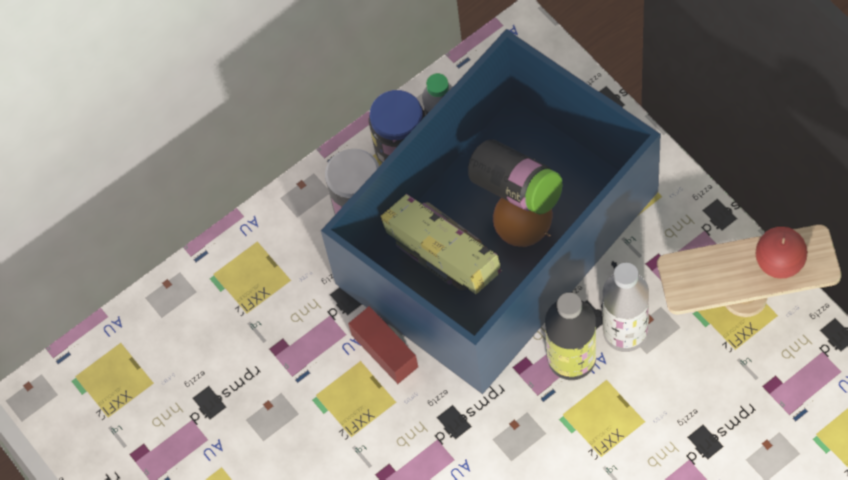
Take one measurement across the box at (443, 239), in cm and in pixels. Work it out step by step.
True size ≈ 5.5 cm
Endpoints: (429, 260), (453, 226)
Apparent size = sqrt((453 - 429)^2 + (260 - 226)^2) = 42 px
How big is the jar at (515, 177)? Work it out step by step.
True size ≈ 12.9 cm
Endpoints: (471, 155), (557, 198)
Apparent size = sqrt((557 - 471)^2 + (198 - 155)^2) = 96 px
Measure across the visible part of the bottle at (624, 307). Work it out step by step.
True size ≈ 5.7 cm
Endpoints: (603, 307), (648, 307)
Apparent size = 648 - 603 = 45 px
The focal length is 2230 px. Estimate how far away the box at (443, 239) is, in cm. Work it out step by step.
Depth = focal length * true size / apparent size = 2230 * 5.5 / 42 = 292.0 cm
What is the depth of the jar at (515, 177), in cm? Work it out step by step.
Depth = focal length * true size / apparent size = 2230 * 12.9 / 96 = 299.7 cm
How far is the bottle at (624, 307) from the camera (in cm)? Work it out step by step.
Depth = focal length * true size / apparent size = 2230 * 5.7 / 45 = 282.5 cm
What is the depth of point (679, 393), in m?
2.925
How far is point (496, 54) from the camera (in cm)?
298.5
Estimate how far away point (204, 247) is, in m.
3.069
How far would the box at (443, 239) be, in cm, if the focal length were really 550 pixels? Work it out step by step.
Depth = focal length * true size / apparent size = 550 * 5.5 / 42 = 72.0 cm
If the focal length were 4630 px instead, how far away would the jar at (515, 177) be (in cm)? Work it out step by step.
Depth = focal length * true size / apparent size = 4630 * 12.9 / 96 = 622.2 cm
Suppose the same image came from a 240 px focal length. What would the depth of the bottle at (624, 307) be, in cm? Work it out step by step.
Depth = focal length * true size / apparent size = 240 * 5.7 / 45 = 30.4 cm
